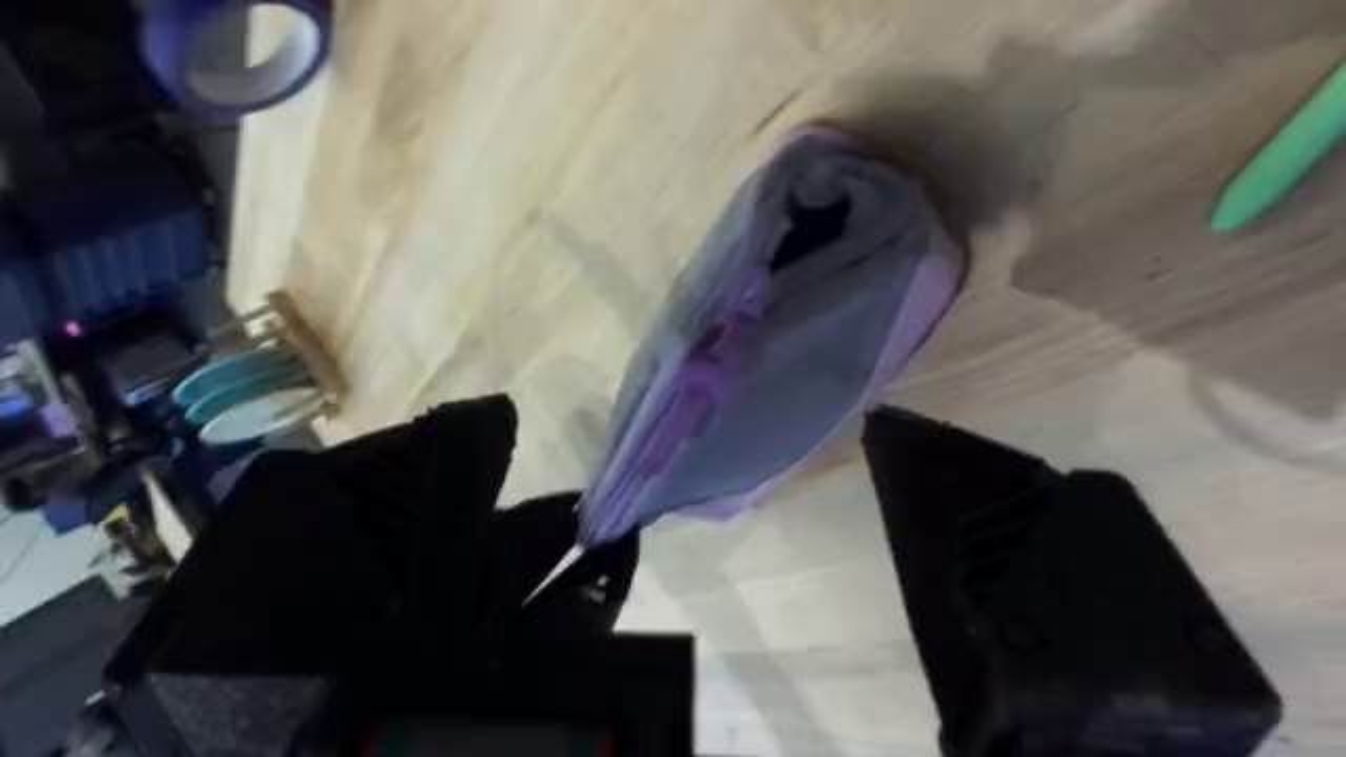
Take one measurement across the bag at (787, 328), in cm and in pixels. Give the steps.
Real span ≈ 15.5 cm
Endpoints: (659, 517), (895, 171)
Apparent span = √((895 − 659)² + (517 − 171)²) = 419 px
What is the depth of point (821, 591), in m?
0.409
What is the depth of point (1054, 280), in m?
0.246
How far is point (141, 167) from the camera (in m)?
3.475
